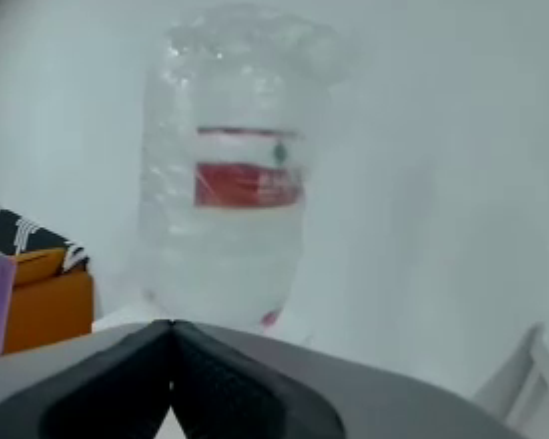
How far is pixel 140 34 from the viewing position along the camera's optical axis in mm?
948

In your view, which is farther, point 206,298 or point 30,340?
point 30,340

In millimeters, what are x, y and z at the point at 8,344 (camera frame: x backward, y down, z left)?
(-889, 566, 1021)

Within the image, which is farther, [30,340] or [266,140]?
[30,340]

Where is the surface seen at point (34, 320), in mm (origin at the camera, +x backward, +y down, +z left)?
(-995, 474, 967)

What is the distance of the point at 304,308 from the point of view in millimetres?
838

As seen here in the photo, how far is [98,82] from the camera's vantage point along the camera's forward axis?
3.524 ft

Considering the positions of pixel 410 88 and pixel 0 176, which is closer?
pixel 410 88

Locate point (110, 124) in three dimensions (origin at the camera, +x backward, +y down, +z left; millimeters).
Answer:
(-1079, -392, 670)

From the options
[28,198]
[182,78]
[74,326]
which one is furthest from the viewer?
[28,198]

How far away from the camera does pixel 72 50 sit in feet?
3.684

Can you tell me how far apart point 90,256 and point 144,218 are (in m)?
1.101

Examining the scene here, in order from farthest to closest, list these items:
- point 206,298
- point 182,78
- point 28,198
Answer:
point 28,198
point 206,298
point 182,78

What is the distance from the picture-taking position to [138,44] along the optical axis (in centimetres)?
95.7

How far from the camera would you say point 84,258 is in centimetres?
124.9

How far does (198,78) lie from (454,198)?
602mm

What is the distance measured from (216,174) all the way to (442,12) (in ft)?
2.196

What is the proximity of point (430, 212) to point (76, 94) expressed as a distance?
1483 millimetres

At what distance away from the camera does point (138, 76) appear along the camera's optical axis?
3.221 ft

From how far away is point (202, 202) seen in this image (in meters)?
0.356

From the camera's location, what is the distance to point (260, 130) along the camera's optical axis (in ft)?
1.173

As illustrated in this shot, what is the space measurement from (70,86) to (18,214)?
103.2cm

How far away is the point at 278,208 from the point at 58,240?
4.669 feet
